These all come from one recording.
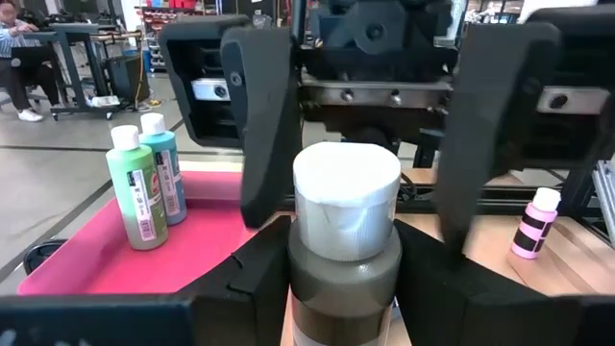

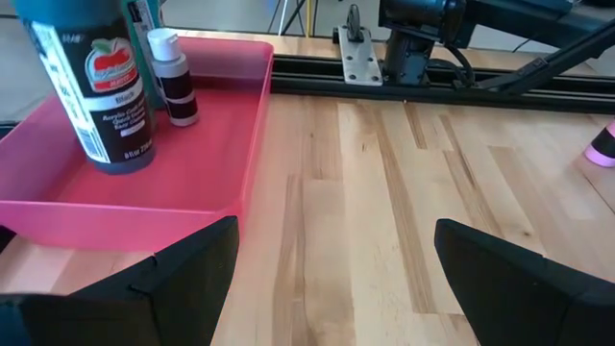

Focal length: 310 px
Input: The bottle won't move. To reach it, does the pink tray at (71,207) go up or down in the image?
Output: up
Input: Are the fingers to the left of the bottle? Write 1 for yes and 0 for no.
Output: 0
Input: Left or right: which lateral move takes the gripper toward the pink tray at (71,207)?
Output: left
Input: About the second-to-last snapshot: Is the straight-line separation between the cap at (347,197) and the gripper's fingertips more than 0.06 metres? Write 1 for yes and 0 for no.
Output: 0
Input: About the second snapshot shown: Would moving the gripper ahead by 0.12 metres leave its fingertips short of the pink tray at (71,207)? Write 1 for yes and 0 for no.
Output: 0
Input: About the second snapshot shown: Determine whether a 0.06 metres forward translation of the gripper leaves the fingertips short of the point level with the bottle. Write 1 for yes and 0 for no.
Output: 1
